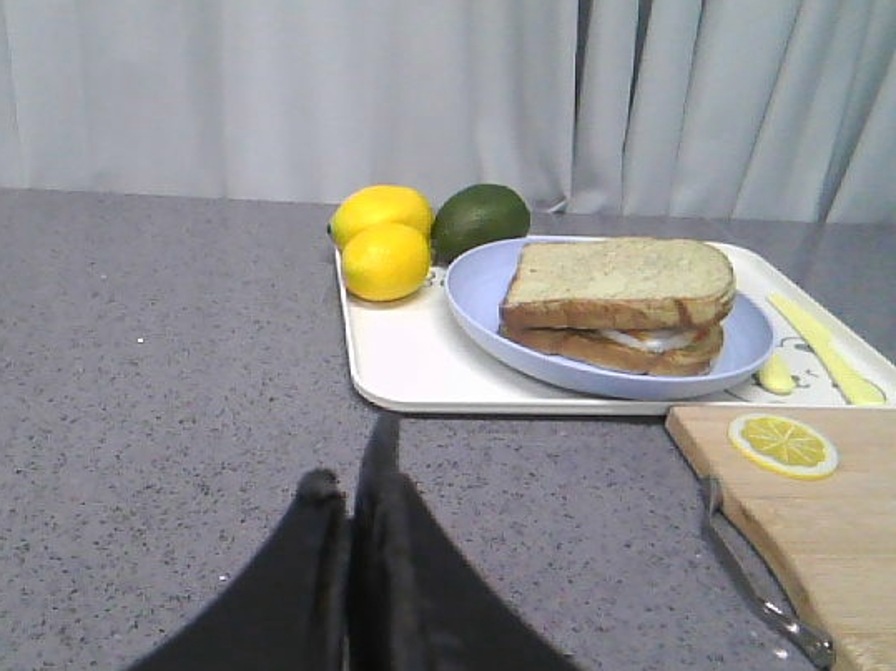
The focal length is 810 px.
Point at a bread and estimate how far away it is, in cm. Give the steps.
Position in the image: (617, 283)
Edge pixels: (510, 284), (733, 282)
Apparent size = √((733 - 510)² + (284 - 282)²) = 223 px
Physical size ≈ 13.9 cm
Depth = focal length × physical size / apparent size = 810 × 13.9 / 223 = 50.5 cm
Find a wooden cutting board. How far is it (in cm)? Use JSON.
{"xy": [823, 532], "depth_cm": 40.4}
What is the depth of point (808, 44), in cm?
75.1
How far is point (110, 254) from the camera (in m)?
0.661
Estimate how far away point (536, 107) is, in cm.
77.2
